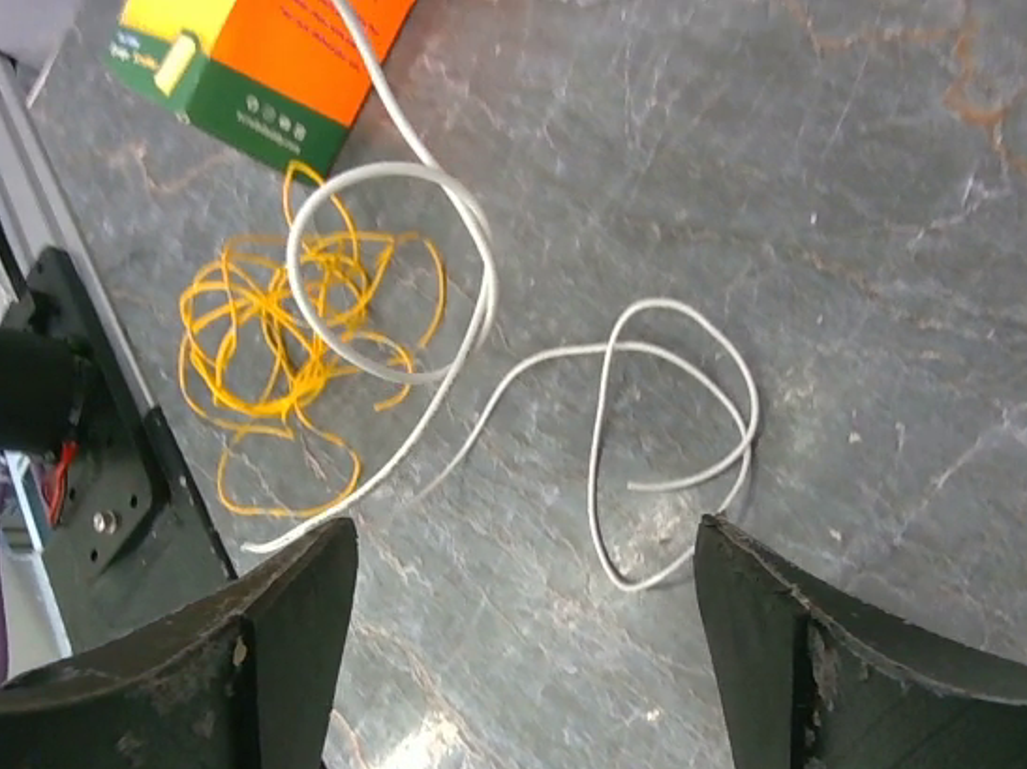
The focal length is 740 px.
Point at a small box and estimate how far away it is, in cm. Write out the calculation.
Location: (267, 74)
Endpoints: (126, 84), (370, 84)
Size in pixels = 370 − 126 = 244 px
Real size ≈ 9.1 cm
Depth = focal length × real size ÷ size in pixels = 740 × 9.1 ÷ 244 = 27.6 cm
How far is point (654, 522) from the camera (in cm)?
21.8
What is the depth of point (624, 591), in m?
0.22
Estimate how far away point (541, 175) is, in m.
0.26
